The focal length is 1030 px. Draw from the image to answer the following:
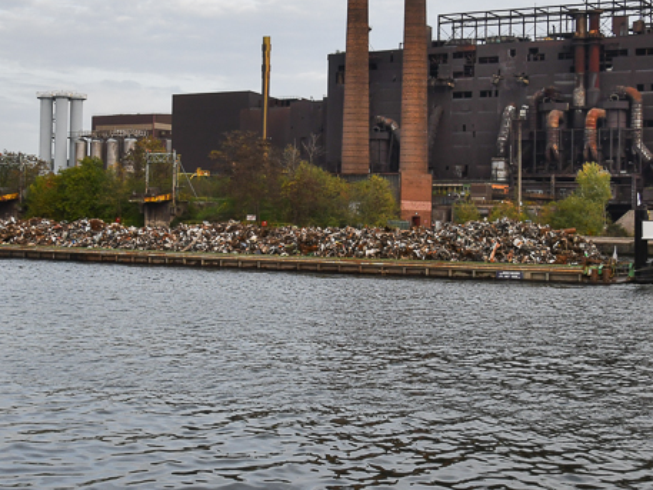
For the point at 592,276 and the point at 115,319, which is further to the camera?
the point at 592,276

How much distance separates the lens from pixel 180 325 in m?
35.5

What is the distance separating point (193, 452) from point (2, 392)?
6.54 metres

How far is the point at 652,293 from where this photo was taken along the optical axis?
5842cm

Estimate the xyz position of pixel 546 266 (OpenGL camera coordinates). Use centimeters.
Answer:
(1486, -150, -7164)

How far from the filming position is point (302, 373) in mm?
24528

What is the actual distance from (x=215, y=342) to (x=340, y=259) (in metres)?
49.2

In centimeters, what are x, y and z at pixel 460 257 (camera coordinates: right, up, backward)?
(999, -101, -7873)

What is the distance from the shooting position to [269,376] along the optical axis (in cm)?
2389

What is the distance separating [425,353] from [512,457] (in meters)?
13.1

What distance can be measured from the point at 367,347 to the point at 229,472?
15936 millimetres

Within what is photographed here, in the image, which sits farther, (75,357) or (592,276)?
(592,276)

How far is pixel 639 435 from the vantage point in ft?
60.1

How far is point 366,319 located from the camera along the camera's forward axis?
130 ft

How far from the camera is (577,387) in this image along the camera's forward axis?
2365cm

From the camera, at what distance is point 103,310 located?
40.3 metres

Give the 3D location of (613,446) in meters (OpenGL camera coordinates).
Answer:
(4.66, -3.30, -17.26)

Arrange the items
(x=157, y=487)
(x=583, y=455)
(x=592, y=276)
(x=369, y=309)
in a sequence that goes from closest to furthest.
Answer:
(x=157, y=487) < (x=583, y=455) < (x=369, y=309) < (x=592, y=276)

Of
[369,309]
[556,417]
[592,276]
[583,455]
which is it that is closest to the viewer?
[583,455]

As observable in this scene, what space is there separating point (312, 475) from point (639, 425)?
7.55 metres

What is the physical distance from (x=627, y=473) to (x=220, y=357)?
13641 millimetres

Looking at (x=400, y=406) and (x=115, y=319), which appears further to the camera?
(x=115, y=319)

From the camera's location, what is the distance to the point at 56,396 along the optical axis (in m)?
20.2
